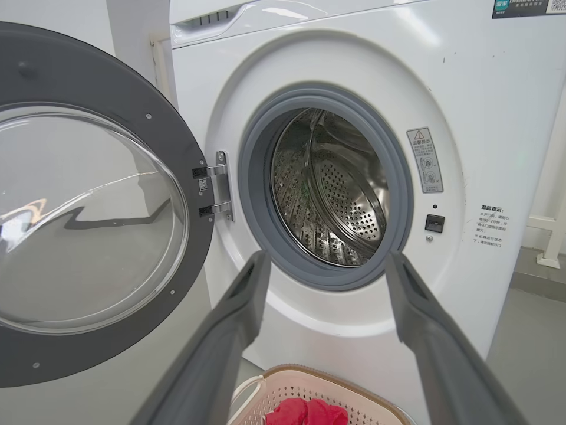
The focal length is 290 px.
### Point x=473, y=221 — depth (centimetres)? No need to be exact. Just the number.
30

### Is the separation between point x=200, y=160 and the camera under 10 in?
No

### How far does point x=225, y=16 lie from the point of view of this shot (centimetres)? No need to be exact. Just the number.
47

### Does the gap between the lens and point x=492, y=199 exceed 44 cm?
No

